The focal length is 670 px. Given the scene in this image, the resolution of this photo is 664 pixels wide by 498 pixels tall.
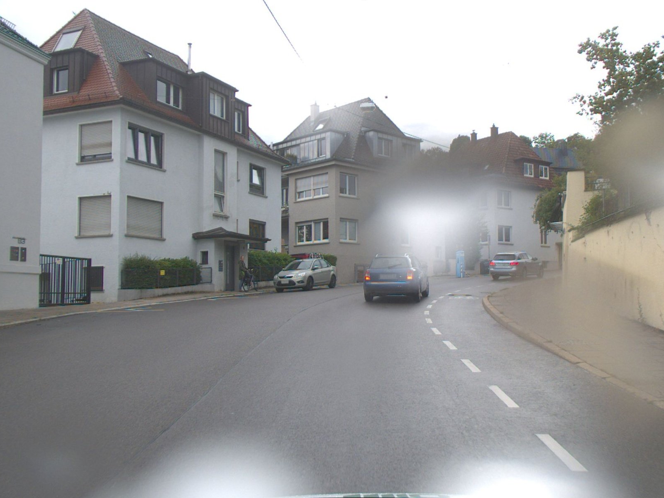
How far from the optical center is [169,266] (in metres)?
29.6

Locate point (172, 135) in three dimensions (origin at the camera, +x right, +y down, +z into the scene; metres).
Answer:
(-7.38, -5.04, 31.38)

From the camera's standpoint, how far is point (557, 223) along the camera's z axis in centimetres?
2639

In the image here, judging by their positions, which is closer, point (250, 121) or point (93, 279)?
point (93, 279)

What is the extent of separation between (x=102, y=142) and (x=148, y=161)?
83.1 inches

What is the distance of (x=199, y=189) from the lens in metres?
33.0

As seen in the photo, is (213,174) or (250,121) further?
(250,121)

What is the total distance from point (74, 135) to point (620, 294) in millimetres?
23758

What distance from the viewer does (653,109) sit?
14.1 metres

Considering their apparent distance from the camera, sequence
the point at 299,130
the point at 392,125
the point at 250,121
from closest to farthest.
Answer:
the point at 250,121, the point at 392,125, the point at 299,130

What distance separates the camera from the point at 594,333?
11.5m

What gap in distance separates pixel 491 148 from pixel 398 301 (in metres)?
47.7

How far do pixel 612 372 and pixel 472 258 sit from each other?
4621 cm

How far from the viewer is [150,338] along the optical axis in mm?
12134

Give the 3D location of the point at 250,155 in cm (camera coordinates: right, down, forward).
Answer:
(-454, -498, 3737)

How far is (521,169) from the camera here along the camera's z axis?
6063cm

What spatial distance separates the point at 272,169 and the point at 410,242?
1519 cm

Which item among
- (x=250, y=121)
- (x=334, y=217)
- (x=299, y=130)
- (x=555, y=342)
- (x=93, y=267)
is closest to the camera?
(x=555, y=342)

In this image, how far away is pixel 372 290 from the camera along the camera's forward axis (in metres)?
20.0

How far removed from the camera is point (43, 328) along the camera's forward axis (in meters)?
14.6

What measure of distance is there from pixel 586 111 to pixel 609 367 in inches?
313

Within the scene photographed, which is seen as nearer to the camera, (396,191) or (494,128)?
(396,191)

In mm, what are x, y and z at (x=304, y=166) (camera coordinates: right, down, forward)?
(-1904, -5552, 47460)
